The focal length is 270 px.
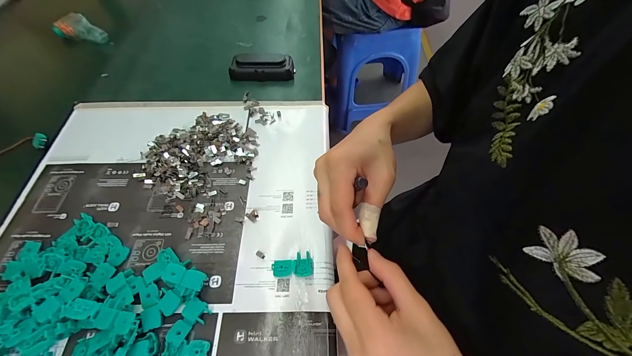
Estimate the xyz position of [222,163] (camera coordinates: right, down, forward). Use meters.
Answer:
(-0.130, -0.020, 0.380)

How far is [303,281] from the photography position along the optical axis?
29.4cm

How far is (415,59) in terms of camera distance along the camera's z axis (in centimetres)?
106.7

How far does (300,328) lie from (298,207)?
134 millimetres

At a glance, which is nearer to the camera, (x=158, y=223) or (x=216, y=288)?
(x=216, y=288)

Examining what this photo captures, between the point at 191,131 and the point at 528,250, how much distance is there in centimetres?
41.6

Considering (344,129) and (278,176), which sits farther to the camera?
(344,129)

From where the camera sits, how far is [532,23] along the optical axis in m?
0.212

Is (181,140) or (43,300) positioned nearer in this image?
(43,300)

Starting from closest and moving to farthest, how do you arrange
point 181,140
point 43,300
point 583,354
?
point 583,354, point 43,300, point 181,140

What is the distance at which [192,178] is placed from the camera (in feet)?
1.193

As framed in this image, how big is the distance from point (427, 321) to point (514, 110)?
0.577 feet

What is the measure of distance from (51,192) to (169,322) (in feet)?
0.825

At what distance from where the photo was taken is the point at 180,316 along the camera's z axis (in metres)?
0.280

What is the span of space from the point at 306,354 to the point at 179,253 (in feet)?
0.583

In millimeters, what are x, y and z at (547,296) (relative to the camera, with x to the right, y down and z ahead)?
(164, 84, 194)

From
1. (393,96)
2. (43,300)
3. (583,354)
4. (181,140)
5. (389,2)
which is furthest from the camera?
(393,96)

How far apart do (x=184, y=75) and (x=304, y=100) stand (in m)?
0.210

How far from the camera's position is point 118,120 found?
0.437 m

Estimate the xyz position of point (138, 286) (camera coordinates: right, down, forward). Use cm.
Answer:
(-18.9, 11.5, 29.2)

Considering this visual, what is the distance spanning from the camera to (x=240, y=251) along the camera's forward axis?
313 millimetres

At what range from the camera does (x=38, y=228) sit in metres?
0.334

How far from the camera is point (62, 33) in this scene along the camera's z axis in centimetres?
57.4
